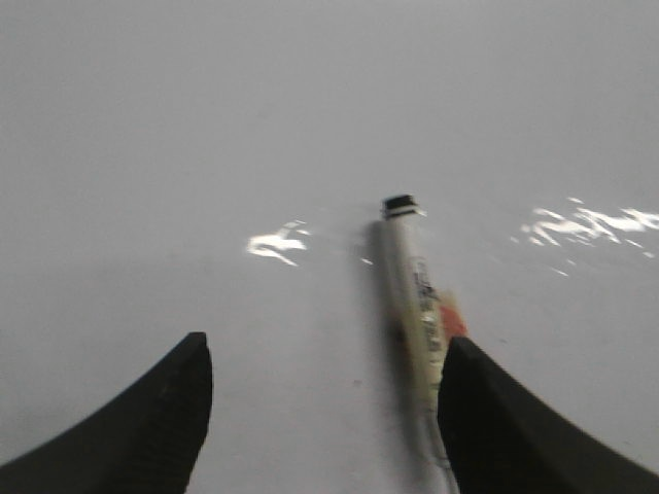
Straight-line distance, the surface at 36,38 to the surface at 326,118: 0.131 meters.
The 3D distance between the surface at 26,399 and the surface at 444,18 comes to 0.255 meters.
The surface at 84,295 appears at a camera distance of 0.216 meters.
Measured in 3D, the distance from the surface at 373,359 to the surface at 460,93 is 0.136 meters.
